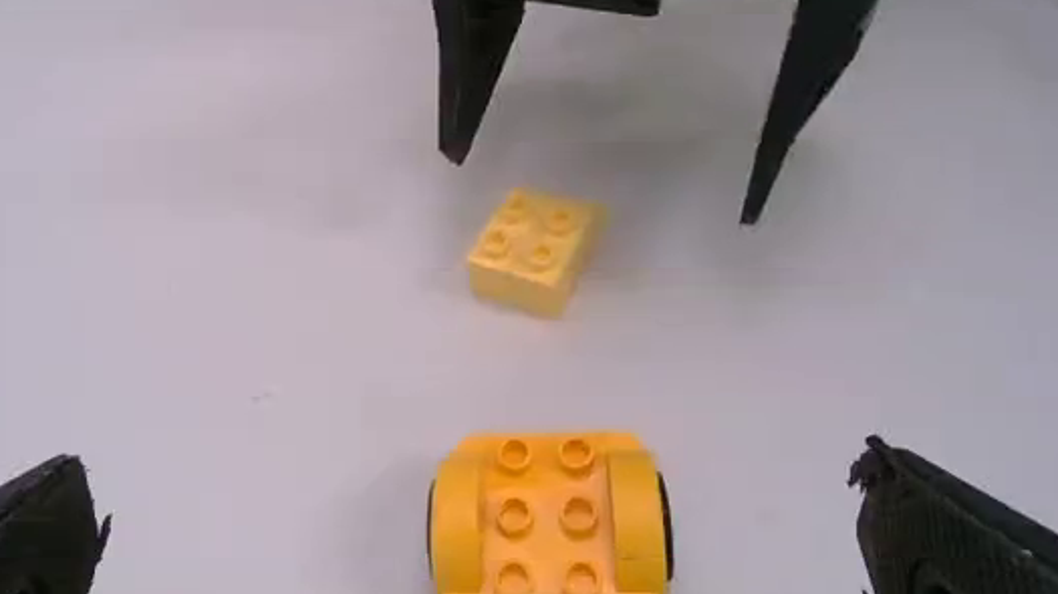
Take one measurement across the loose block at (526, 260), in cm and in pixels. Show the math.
True size ≈ 4.0 cm
Edges: (510, 306), (549, 196)
Size in the image = √((549 - 510)² + (306 - 196)²) = 117 px
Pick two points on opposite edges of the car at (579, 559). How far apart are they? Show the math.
True size ≈ 5.7 cm
Edges: (428, 559), (672, 559)
Size in the image = 672 - 428 = 244 px
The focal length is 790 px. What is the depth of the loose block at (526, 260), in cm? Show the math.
Depth = focal length · true size / size in the image = 790 · 4.0 / 117 = 27.0 cm
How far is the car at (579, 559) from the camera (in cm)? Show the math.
Depth = focal length · true size / size in the image = 790 · 5.7 / 244 = 18.5 cm
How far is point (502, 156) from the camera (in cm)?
32.1
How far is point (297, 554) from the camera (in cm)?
22.0
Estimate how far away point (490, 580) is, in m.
0.187
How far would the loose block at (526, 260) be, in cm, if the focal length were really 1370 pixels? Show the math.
Depth = focal length · true size / size in the image = 1370 · 4.0 / 117 = 46.8 cm
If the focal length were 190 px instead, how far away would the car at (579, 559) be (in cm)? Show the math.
Depth = focal length · true size / size in the image = 190 · 5.7 / 244 = 4.4 cm
